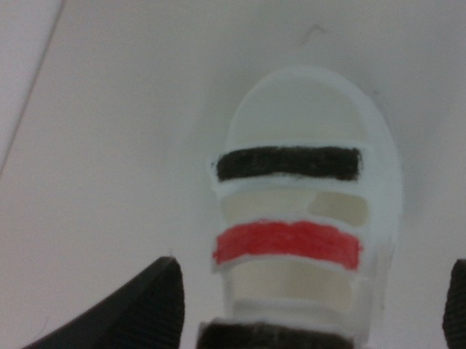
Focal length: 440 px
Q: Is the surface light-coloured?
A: Yes, it is.
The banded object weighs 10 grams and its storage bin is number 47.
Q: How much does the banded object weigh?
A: 10 grams
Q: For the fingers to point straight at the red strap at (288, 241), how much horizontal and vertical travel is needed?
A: Left: 7 mm, up: 10 mm.
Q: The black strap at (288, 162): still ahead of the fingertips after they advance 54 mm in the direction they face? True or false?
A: False.
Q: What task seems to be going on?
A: The gripper seems to be approaching the banded object, perhaps to handle it.
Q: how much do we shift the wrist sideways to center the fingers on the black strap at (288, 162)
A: Left: 7 mm.
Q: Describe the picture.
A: A blurry close-up shows a pale, rounded object with black and red bands across it on a light surface, with dark shapes at the lower edges.
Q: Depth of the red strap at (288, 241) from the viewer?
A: 124 mm.
